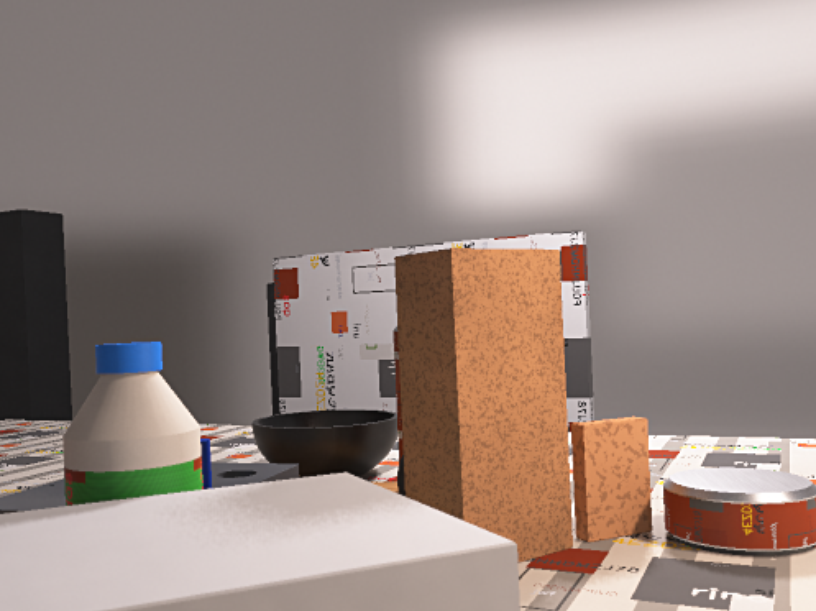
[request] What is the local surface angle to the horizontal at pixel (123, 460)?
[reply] 90°
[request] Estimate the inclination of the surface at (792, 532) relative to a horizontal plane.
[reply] 90°
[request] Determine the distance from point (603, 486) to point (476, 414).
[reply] 11.3 cm
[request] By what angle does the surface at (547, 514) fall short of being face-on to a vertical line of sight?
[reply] 90°
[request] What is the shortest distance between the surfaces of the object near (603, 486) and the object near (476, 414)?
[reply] 1.5 cm
